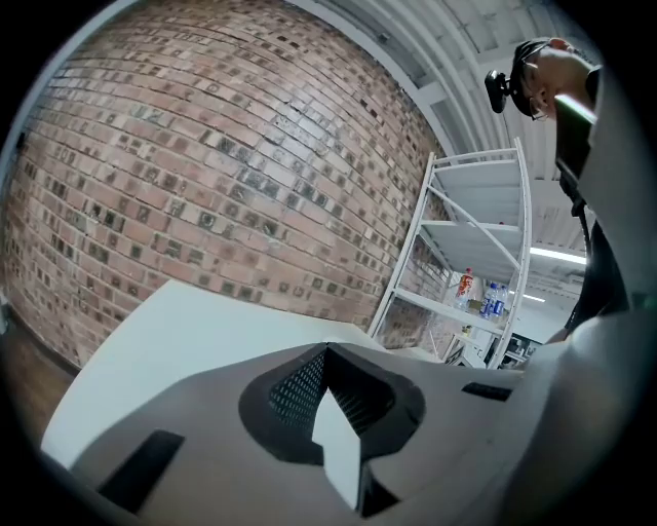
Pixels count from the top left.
depth at pixel (192, 209) = 37.0 centimeters.
farther item, pixel (301, 163) vs pixel (415, 181) = Pixel (415, 181).
proximity winner pixel (221, 213) vs pixel (426, 234) = Pixel (221, 213).
spatial distance pixel (192, 209) to pixel (426, 234) = 117.7 centimeters.
pixel (264, 318) depth value = 45.2 centimeters.
pixel (436, 179) range from camera = 87.8 centimeters.
